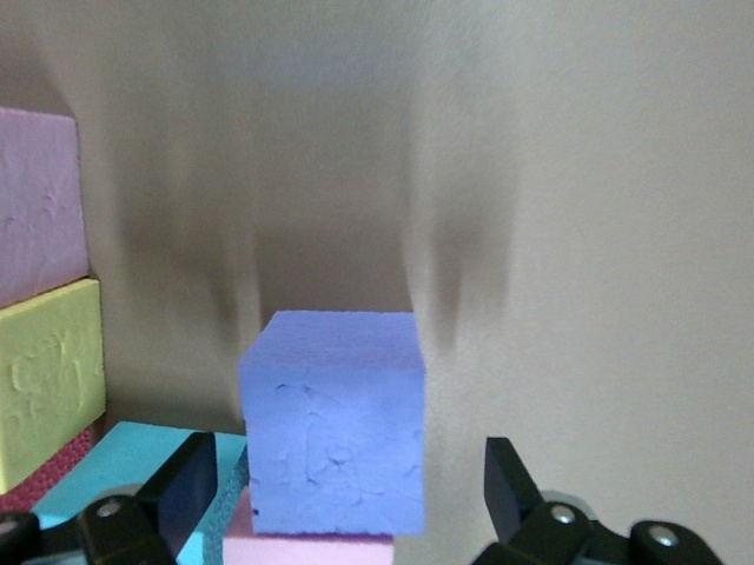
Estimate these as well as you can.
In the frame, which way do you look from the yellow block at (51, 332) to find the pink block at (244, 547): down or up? down
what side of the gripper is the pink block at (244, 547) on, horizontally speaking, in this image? left
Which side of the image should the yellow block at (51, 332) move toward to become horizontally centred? right
